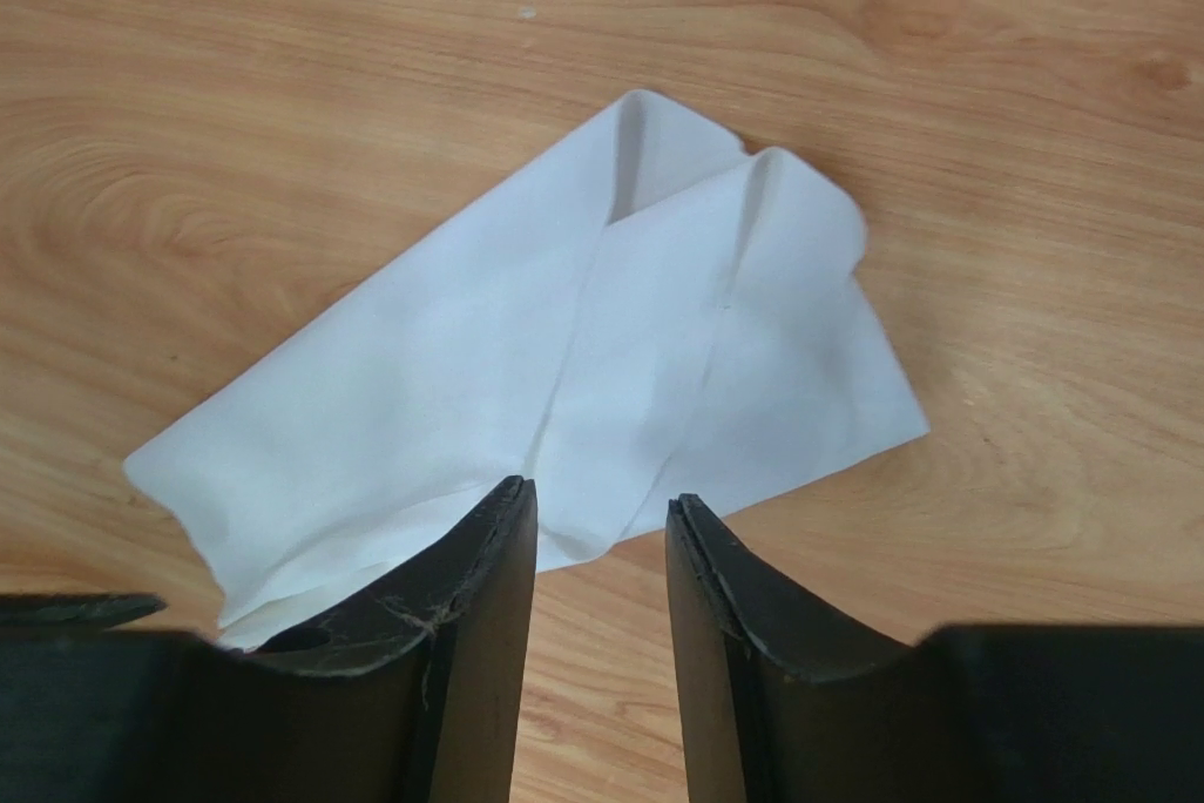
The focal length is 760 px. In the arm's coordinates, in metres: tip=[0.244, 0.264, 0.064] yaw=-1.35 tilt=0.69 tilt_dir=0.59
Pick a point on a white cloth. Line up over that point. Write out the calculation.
White cloth: pixel (614, 344)
Where the gripper would land: (654, 443)
Offset right in the picture ≈ -0.010 m
Offset up in the picture ≈ 0.025 m
Picture right, in the arm's axes = (cos(yaw), sin(yaw)) = (cos(-1.35), sin(-1.35)) = (0.219, -0.976)
Picture up, in the arm's axes = (-sin(yaw), cos(yaw)) = (0.976, 0.219)
Move = offset right × picture right + offset up × picture up = -0.010 × (0.219, -0.976) + 0.025 × (0.976, 0.219) = (0.022, 0.015) m
Target = tip + move = (0.244, 0.264) + (0.022, 0.015) = (0.266, 0.279) m
Distance to move = √(0.022² + 0.015²) = 0.027 m
Lined up before moving (within 0.02 m)? 0.027 ≥ 0.02, so no
